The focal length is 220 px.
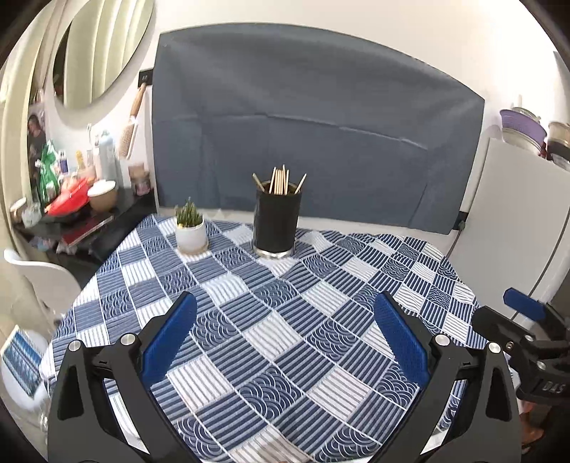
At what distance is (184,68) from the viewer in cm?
46.6

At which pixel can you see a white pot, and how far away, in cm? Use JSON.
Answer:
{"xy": [190, 231], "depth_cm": 46.7}

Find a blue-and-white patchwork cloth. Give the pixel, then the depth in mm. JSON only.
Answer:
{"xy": [285, 320], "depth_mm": 373}

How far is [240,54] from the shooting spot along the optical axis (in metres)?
0.457

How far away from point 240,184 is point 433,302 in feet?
2.118

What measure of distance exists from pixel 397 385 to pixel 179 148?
803 mm

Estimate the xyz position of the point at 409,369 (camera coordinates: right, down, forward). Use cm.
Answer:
(5.0, 5.5, 6.5)

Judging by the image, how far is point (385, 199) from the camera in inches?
27.17

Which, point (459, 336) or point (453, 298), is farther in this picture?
point (453, 298)

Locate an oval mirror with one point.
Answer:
(103,53)

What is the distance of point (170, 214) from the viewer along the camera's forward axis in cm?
71.0

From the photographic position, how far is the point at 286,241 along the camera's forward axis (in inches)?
20.80

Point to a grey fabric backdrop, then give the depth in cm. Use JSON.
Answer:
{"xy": [313, 124], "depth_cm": 57.1}

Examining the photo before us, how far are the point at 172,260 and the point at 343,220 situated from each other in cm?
54.7

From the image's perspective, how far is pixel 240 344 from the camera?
0.319 m

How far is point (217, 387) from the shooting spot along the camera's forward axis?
245mm

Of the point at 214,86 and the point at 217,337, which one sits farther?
the point at 214,86

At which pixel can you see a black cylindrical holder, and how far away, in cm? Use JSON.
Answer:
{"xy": [276, 226], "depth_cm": 49.7}

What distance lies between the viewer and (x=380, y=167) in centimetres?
63.4

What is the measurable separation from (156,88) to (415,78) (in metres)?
0.816

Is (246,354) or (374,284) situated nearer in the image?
(246,354)

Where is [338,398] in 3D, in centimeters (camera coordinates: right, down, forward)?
(8.0, 24.5, 24.8)

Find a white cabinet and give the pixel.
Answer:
[517, 221]
